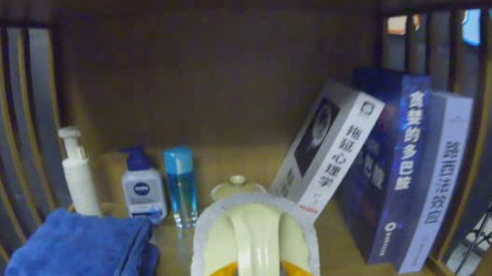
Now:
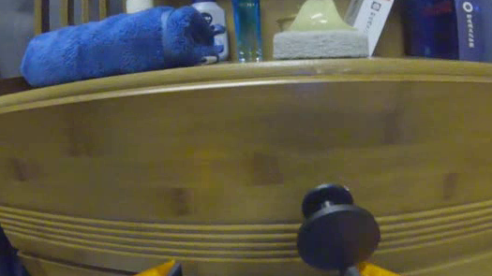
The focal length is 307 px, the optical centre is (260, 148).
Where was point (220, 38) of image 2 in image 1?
[158, 205]
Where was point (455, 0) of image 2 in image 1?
[381, 220]
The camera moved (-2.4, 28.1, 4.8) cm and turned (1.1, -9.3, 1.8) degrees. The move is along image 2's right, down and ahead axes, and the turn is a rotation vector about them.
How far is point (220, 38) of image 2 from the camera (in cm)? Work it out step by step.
In image 1: (158, 205)
Lens distortion: too large to triangulate
Depth by eye ≈ 40.6 cm
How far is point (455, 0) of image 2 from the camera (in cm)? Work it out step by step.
In image 1: (381, 220)
Lens distortion: too large to triangulate
Depth by eye ≈ 24.8 cm
